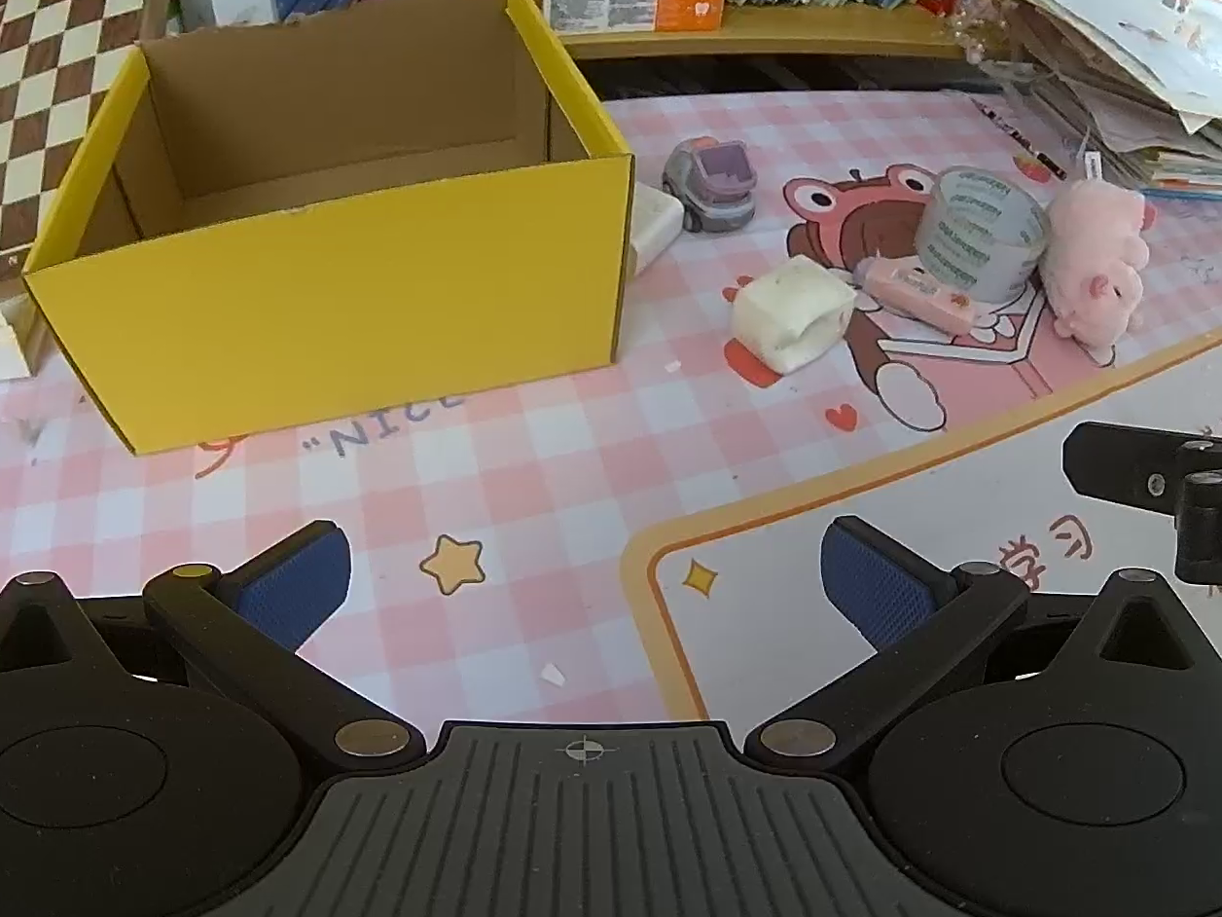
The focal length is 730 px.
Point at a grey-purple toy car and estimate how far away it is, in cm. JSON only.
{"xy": [713, 182], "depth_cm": 39.7}
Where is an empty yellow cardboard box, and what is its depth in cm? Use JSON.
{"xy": [351, 281], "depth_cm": 26.8}
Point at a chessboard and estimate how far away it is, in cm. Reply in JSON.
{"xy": [51, 95], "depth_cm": 34.7}
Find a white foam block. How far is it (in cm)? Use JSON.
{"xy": [792, 311], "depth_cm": 33.7}
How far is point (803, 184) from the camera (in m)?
0.467
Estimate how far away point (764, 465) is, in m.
0.316
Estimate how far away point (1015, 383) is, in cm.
35.7
